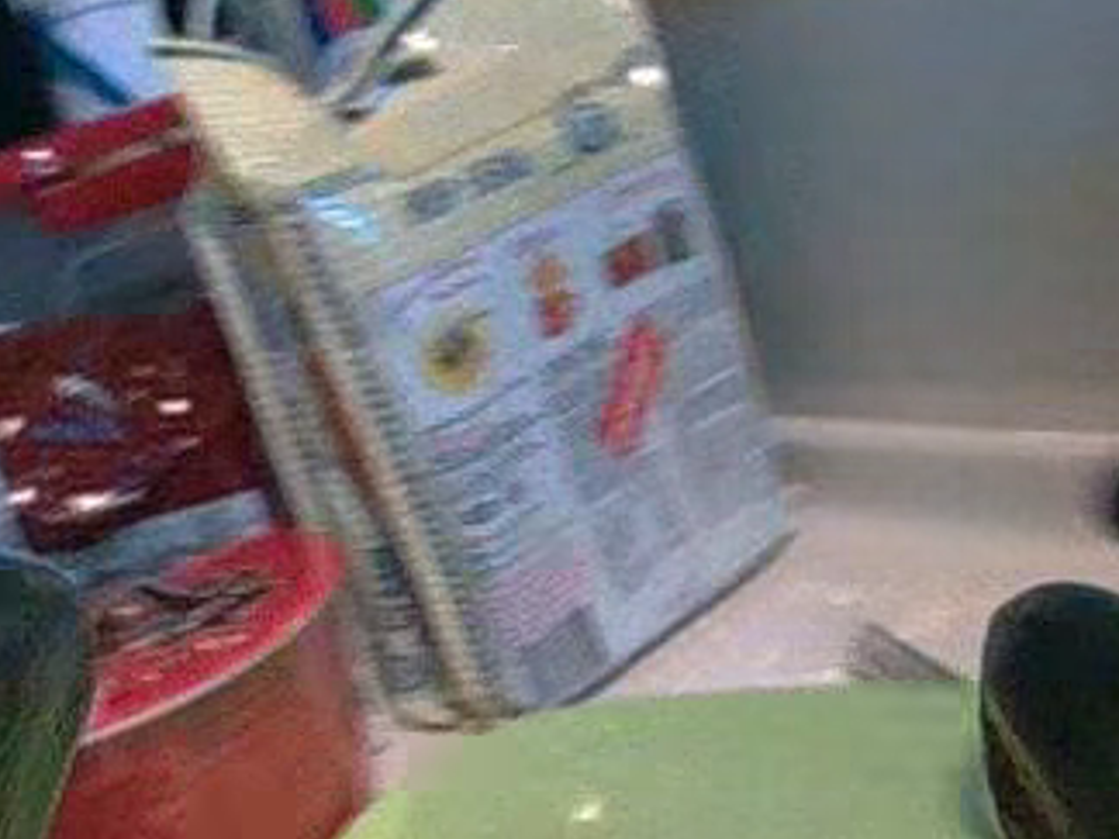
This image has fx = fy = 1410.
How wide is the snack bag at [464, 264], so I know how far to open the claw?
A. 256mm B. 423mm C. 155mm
C. 155mm
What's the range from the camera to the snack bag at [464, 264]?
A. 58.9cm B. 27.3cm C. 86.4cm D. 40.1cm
D. 40.1cm
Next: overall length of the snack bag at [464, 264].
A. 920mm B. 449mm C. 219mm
C. 219mm
